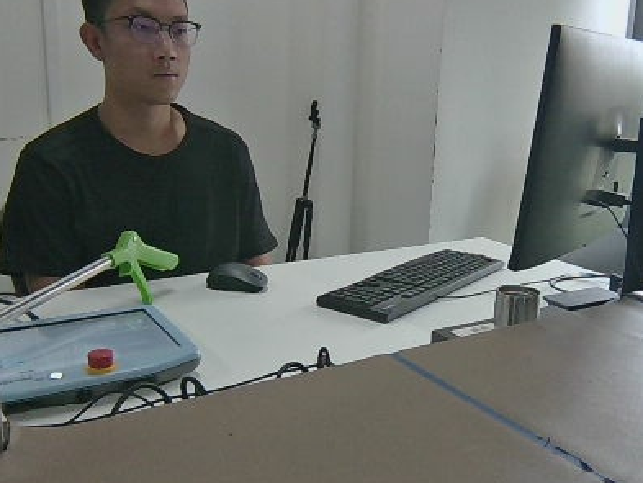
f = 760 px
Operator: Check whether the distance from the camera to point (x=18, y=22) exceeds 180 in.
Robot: no
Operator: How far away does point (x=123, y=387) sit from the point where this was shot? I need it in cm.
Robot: It's roughly 91.1 cm from the lens.
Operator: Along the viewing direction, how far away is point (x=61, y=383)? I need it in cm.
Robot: The depth is 88.5 cm.
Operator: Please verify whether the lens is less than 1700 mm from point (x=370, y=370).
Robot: yes
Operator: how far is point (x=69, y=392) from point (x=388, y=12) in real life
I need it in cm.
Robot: That's roughly 194.6 cm.
